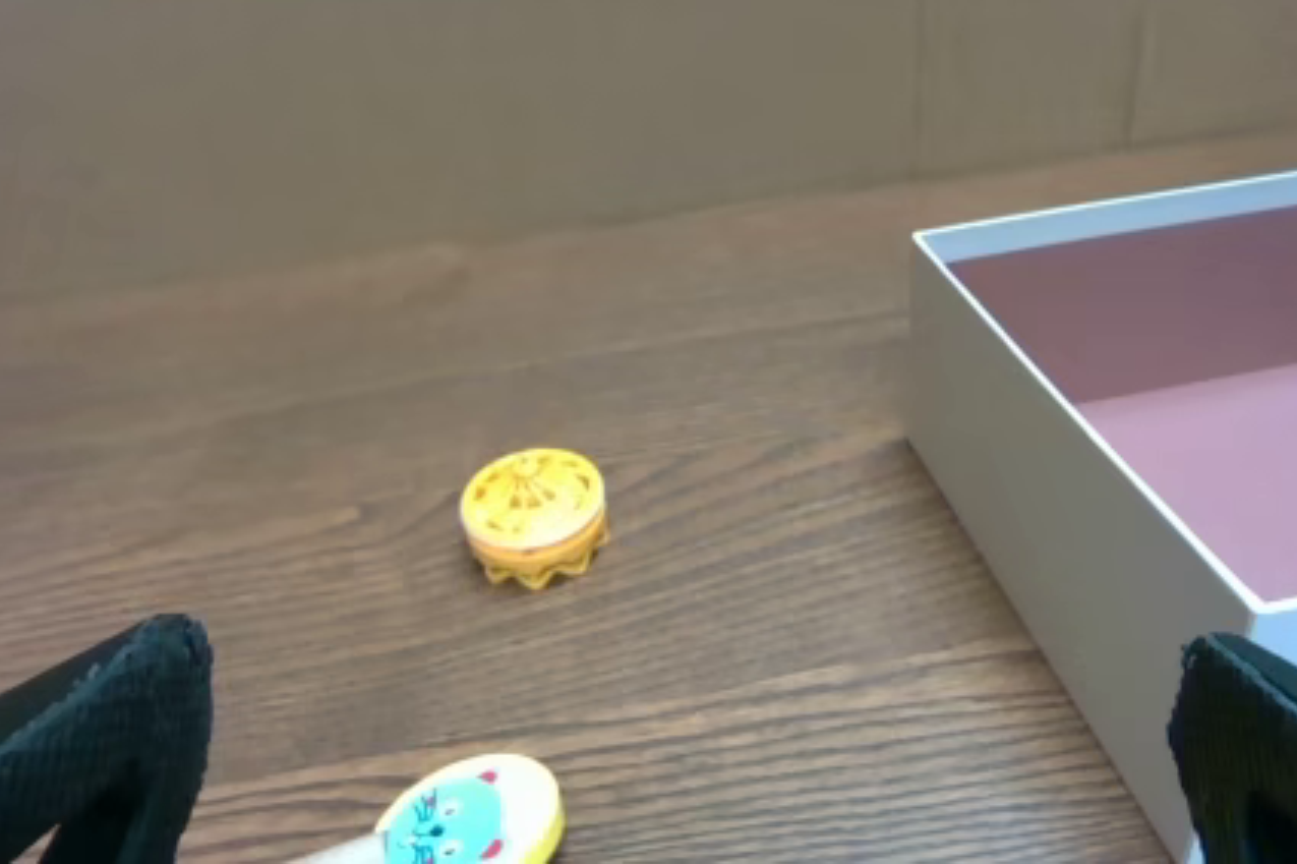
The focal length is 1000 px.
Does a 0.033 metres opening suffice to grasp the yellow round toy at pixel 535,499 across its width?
nope

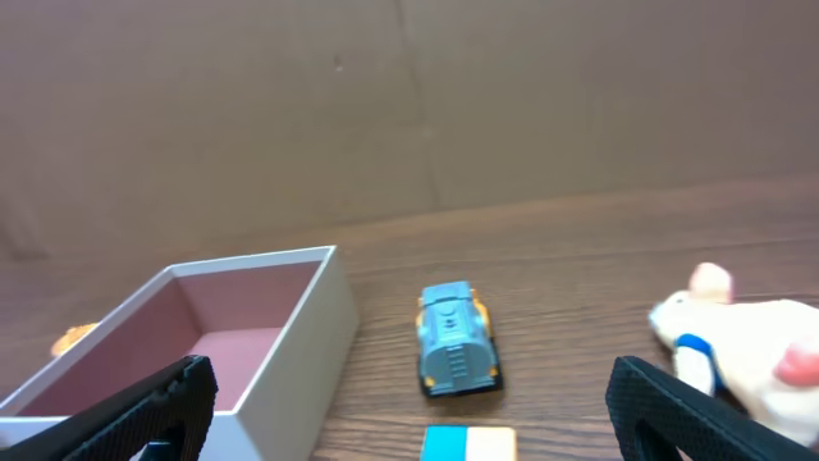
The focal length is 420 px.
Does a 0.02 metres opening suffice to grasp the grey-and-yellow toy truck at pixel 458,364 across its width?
nope

